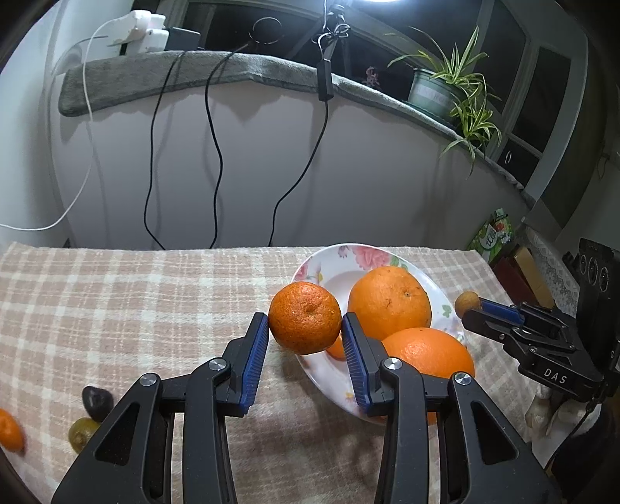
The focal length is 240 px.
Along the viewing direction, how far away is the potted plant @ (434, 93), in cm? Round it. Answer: About 38 centimeters
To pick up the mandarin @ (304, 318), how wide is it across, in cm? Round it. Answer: About 4 centimeters
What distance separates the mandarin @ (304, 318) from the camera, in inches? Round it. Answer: About 4 inches
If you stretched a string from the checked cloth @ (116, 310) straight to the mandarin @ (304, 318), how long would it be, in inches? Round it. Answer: About 6 inches
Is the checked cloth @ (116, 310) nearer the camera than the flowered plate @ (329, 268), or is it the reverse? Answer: The checked cloth
